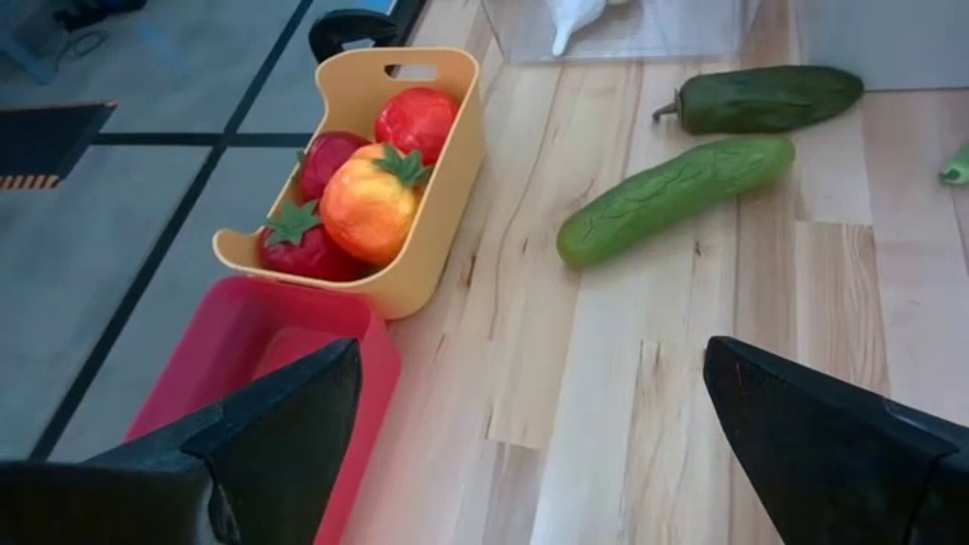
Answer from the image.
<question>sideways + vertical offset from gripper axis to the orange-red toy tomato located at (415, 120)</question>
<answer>left: 2.6 in and up: 1.6 in</answer>
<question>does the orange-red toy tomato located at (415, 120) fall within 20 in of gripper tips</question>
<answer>yes</answer>
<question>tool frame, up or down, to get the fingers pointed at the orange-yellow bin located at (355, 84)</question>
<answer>up</answer>
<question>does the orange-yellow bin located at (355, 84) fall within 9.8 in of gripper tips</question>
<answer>no</answer>
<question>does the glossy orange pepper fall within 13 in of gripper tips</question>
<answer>yes</answer>
